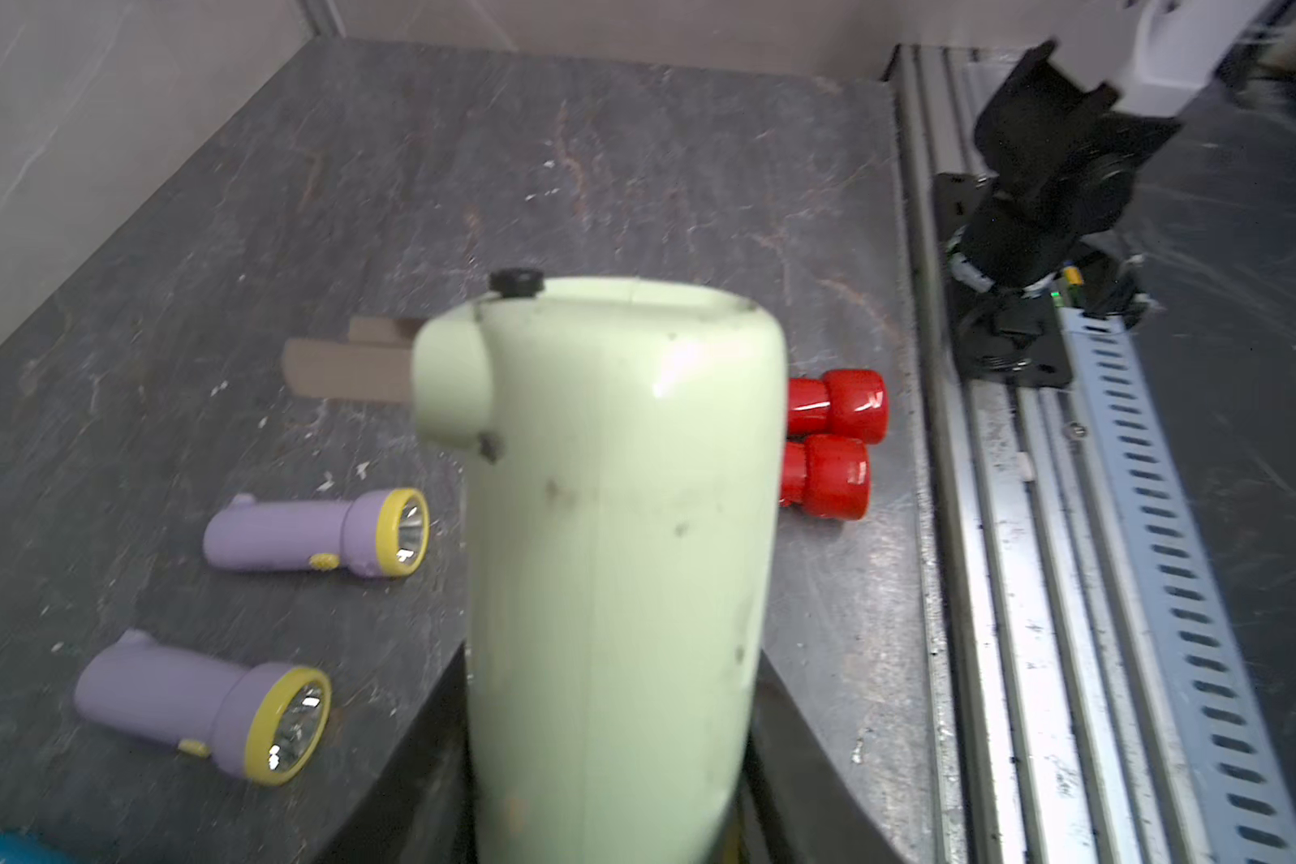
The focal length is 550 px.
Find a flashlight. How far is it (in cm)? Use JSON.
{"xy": [244, 716], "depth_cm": 25.5}
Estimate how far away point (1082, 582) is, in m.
0.304
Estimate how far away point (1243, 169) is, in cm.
46.4
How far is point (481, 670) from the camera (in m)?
0.064
